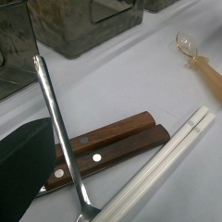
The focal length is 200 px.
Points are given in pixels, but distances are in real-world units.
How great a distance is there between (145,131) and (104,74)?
91mm

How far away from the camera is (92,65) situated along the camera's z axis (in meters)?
0.231

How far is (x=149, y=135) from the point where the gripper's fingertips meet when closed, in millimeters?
48

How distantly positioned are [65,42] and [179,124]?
0.147 metres

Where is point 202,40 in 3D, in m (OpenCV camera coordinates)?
(0.136, -0.105, 0.285)

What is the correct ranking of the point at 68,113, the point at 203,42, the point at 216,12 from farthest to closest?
the point at 216,12 → the point at 203,42 → the point at 68,113

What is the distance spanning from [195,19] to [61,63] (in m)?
0.248

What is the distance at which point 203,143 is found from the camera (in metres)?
0.160

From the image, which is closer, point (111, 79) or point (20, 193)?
point (20, 193)

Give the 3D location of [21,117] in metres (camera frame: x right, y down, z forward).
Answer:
(-0.075, 0.006, 0.177)

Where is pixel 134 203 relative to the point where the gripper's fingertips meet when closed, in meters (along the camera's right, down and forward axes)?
(-0.007, 0.053, 0.016)

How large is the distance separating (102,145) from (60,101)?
0.066 meters

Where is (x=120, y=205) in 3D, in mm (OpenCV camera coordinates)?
(6, 60, 126)

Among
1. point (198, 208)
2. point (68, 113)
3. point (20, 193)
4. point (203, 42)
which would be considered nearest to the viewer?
point (20, 193)

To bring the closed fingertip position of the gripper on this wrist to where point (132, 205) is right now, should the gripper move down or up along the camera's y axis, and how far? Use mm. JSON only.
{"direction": "down", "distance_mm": 54}

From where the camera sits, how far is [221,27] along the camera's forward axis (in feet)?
1.039

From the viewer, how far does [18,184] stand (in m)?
0.066

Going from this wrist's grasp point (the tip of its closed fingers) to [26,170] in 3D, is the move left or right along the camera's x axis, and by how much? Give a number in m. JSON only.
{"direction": "left", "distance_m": 0.050}

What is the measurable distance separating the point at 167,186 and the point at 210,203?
0.098 ft

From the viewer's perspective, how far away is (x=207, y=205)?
12.7 cm

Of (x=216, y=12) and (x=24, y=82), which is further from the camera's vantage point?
(x=216, y=12)

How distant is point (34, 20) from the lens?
0.236 m

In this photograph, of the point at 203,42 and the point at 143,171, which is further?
the point at 203,42

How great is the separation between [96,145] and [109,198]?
3.8 cm

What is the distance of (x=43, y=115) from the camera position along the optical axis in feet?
0.589

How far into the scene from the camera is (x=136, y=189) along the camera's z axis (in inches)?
5.27

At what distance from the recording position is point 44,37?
243 millimetres
